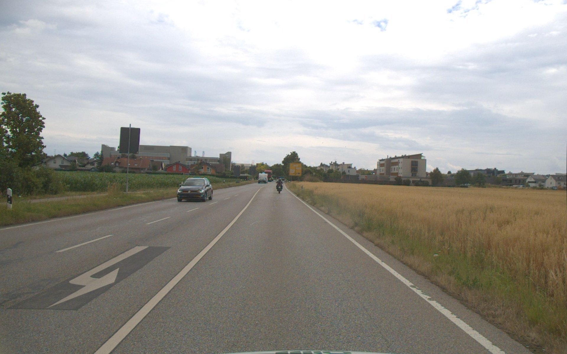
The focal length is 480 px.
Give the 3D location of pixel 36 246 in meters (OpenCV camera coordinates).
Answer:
(-5.58, 1.52, 10.58)

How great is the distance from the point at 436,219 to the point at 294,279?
6.87 metres

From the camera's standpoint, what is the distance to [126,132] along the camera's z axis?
3028 centimetres

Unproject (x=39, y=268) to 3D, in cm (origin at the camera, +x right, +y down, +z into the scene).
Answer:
(-419, 151, 803)

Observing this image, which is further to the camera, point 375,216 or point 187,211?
point 187,211

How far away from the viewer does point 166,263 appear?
28.0 ft

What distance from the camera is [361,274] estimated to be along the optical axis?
26.8 feet

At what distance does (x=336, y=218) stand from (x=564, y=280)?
47.4 ft

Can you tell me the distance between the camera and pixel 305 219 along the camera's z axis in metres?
19.5

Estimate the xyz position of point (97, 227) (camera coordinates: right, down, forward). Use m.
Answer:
(-5.97, 1.58, 14.91)

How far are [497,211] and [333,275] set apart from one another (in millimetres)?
6015

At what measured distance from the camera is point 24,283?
6.78 m

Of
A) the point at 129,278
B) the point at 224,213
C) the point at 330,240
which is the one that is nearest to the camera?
the point at 129,278

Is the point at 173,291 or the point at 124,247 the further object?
the point at 124,247

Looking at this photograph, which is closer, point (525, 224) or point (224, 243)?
point (525, 224)

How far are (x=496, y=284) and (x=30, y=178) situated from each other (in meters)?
30.3

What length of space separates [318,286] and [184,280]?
203 cm

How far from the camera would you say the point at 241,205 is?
28048mm

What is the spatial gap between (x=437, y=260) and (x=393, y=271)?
2.90ft

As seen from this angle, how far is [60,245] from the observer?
10614mm

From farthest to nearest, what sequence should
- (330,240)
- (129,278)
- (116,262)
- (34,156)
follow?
(34,156), (330,240), (116,262), (129,278)

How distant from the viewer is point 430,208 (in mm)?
15689

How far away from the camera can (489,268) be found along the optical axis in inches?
300
